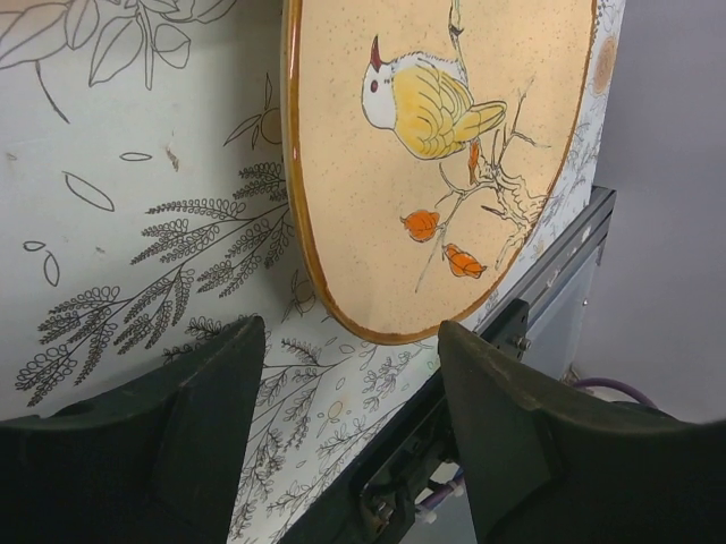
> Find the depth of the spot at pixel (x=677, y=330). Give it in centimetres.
About 47.5 cm.
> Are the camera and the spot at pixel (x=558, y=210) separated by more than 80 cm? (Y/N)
N.
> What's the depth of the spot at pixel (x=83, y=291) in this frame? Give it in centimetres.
About 10.7 cm.
